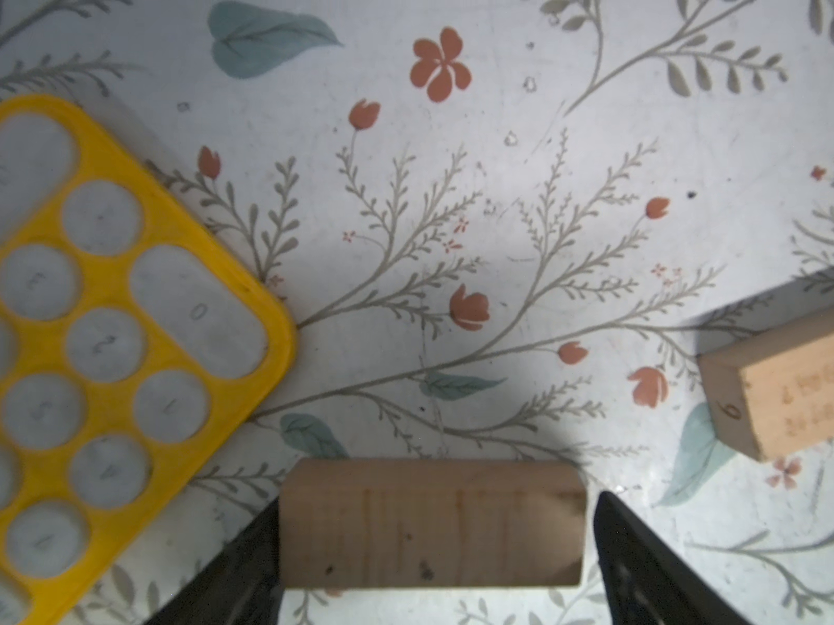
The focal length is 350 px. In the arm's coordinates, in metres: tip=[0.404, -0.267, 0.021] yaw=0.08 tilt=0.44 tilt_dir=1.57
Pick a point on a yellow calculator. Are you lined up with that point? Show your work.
Yellow calculator: at (119, 344)
Where the gripper would land: (442, 516)
Error right in the picture ≈ -0.076 m
Error up in the picture ≈ 0.044 m
Picture right, in the arm's axes = (cos(yaw), sin(yaw)) = (cos(0.08), sin(0.08)) = (0.997, 0.080)
Picture up, in the arm's axes = (-sin(yaw), cos(yaw)) = (-0.080, 0.997)
Move = error right × picture right + error up × picture up = -0.076 × (0.997, 0.080) + 0.044 × (-0.080, 0.997) = (-0.079, 0.038) m
New position = tip + move = (0.404, -0.267) + (-0.079, 0.038) = (0.325, -0.229) m
Distance to move = √((-0.079)² + 0.038²) = 0.088 m
Lined up (within 0.02 m)? 0.088 ≥ 0.02, so no
